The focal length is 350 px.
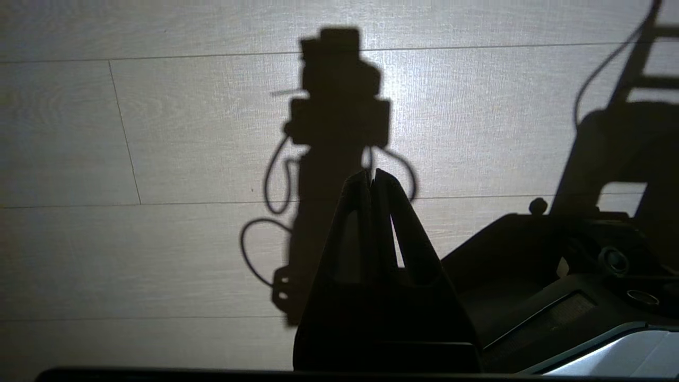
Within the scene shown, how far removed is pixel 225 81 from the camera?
0.444 m

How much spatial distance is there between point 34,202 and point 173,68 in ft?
0.994

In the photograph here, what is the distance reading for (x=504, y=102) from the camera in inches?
17.56

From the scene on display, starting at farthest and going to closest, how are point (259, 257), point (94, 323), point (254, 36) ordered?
point (94, 323), point (259, 257), point (254, 36)

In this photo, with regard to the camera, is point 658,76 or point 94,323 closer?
point 658,76

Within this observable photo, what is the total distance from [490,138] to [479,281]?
0.732 feet

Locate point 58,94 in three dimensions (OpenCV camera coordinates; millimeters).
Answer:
(-375, -132, 453)

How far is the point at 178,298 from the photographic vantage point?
55.7 cm

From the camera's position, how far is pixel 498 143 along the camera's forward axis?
0.464 metres

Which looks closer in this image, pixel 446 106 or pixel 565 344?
pixel 565 344

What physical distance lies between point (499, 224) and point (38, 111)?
0.659 metres

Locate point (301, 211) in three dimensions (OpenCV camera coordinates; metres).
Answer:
(-0.057, 0.024, 0.502)

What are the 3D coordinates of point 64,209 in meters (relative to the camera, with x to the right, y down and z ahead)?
(-0.412, 0.023, 0.510)

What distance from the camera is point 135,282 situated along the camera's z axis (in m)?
0.548

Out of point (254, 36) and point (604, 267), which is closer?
point (604, 267)

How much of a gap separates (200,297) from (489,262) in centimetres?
45.8

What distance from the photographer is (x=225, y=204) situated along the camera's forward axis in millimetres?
500

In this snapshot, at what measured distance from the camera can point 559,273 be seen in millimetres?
453

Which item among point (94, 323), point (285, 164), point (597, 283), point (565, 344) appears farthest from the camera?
point (94, 323)

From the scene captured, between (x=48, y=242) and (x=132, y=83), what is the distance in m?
0.296

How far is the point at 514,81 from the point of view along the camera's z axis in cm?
43.7

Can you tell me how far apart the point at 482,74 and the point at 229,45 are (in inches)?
12.59

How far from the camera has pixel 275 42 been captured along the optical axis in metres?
0.427
